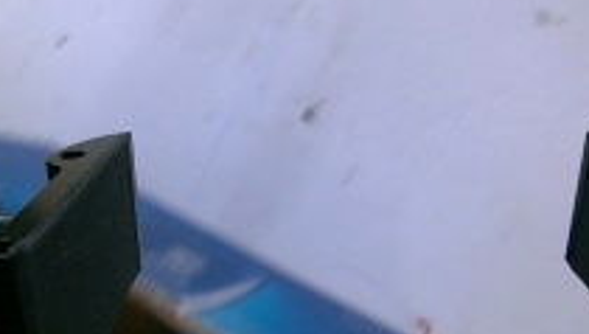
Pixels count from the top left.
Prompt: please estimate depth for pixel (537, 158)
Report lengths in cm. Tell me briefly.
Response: Approximately 34.1 cm.

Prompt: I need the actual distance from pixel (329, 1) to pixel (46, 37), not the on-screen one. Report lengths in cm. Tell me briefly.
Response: Somewhere around 17.1 cm.

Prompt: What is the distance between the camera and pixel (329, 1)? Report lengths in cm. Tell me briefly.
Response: Depth: 35.4 cm.

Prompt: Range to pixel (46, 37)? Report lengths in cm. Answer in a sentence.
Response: That's 36.7 cm.

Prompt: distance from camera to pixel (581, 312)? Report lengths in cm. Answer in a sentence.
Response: Pixel (581, 312) sits about 33.6 cm away.

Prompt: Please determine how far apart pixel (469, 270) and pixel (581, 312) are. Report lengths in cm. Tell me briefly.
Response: Approximately 6.5 cm.

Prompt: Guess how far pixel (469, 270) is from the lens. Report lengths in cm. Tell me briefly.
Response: Looks like 34.2 cm.

